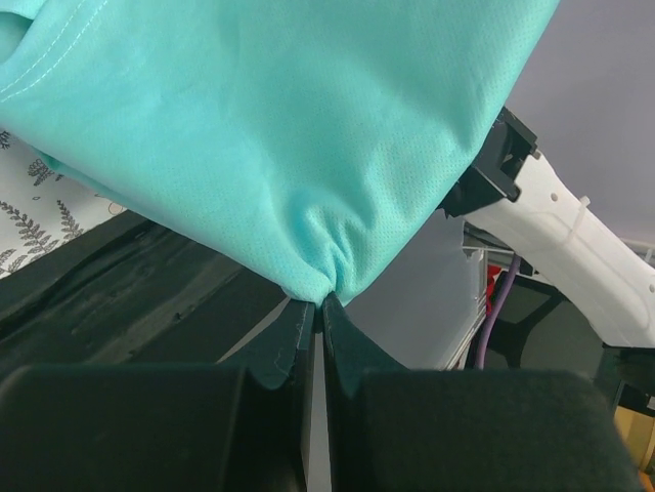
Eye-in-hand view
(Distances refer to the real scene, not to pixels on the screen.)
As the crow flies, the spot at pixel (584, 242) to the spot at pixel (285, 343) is 31.6 cm.
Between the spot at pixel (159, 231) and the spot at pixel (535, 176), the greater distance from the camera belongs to the spot at pixel (535, 176).
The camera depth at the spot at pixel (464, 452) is 2.9 cm.
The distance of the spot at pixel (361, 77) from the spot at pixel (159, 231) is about 17.1 cm.
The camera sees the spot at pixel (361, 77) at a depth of 15.6 cm.
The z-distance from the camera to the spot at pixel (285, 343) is 9.1 cm.
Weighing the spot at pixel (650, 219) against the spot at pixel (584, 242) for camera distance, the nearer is the spot at pixel (584, 242).
